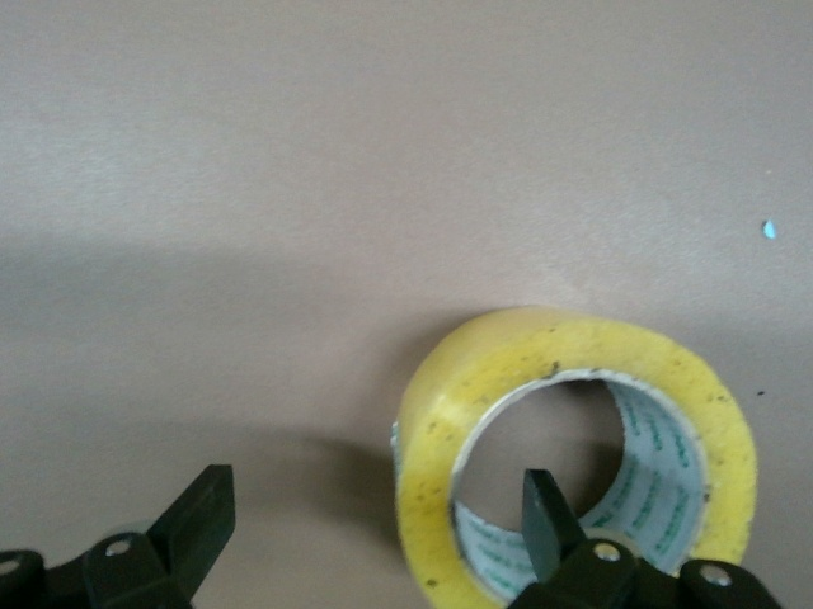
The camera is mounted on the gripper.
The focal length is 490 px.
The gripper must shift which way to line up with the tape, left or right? right
